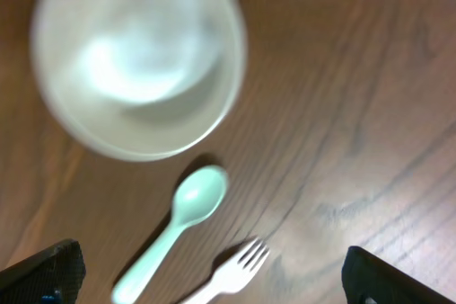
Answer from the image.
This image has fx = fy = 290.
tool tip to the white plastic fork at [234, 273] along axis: 4.4 in.
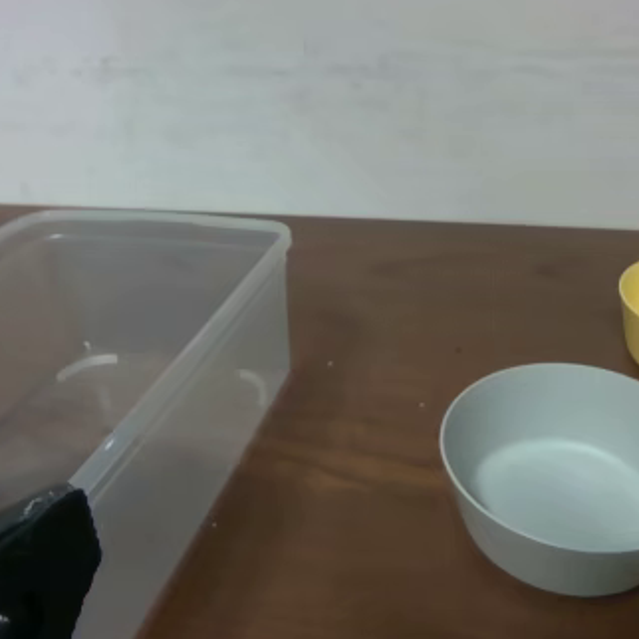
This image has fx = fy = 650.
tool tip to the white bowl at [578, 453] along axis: 8.3 in.
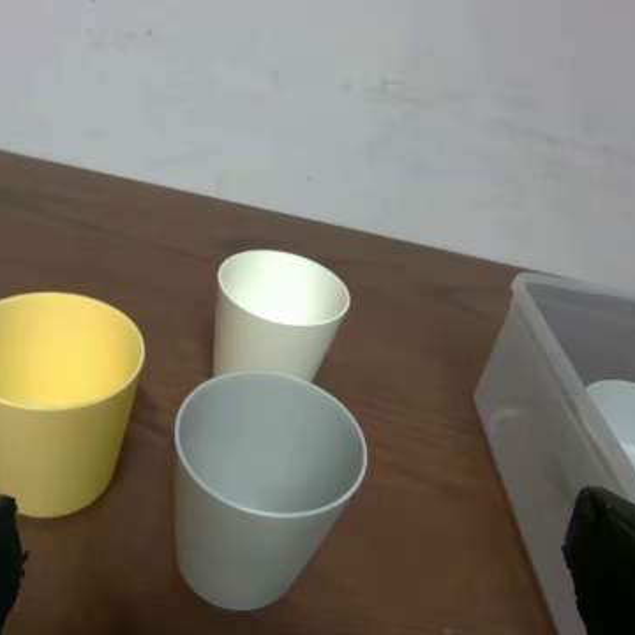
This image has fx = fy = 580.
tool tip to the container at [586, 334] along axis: 10.6 in.
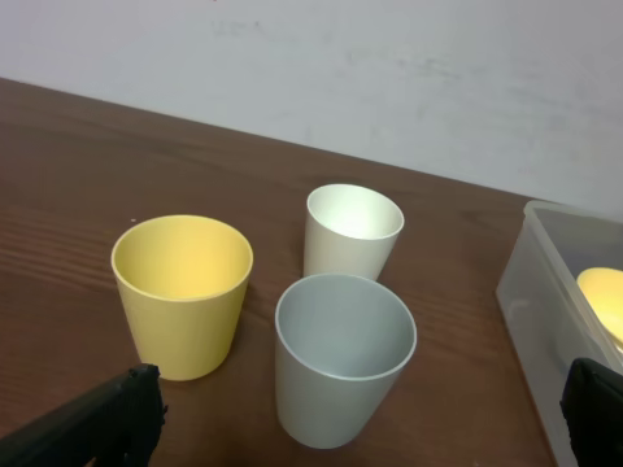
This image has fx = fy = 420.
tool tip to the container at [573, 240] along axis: 10.5 in.
